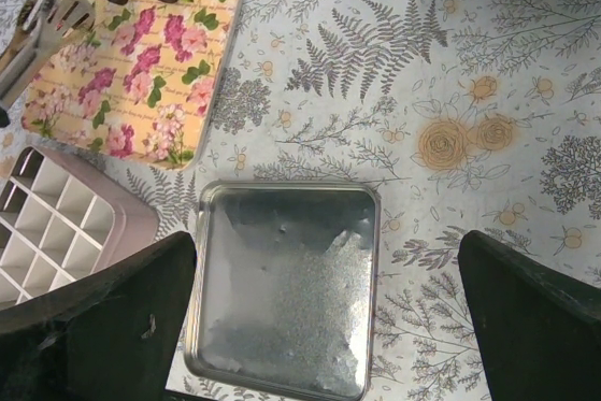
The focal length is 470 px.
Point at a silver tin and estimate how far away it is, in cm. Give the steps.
Location: (284, 286)
Endpoints: (273, 392), (290, 182)
Apparent size = sqrt((290 - 273)^2 + (392 - 182)^2) = 211 px
Physical size ≈ 18.8 cm
Depth = focal length * physical size / apparent size = 470 * 18.8 / 211 = 41.9 cm
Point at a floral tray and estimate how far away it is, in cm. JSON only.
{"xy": [138, 83], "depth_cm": 52.8}
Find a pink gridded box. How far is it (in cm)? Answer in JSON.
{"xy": [127, 217], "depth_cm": 45.1}
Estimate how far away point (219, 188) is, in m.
0.466
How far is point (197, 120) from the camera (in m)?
0.487
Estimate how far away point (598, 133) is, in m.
0.338
